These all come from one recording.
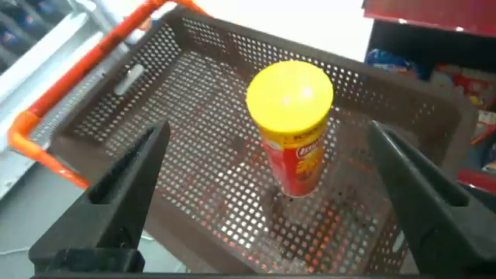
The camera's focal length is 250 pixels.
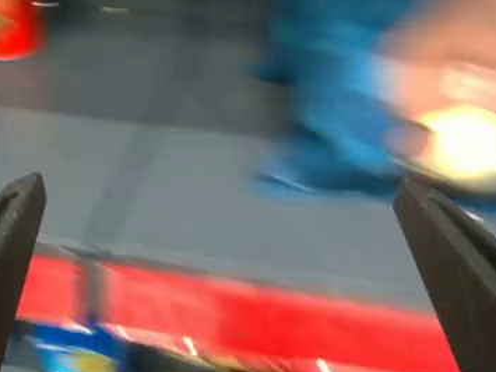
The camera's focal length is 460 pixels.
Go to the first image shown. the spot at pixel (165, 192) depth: 17.1 in
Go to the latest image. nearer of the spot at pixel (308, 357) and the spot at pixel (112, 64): The spot at pixel (308, 357)
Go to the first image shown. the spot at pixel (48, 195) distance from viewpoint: 55.3 in
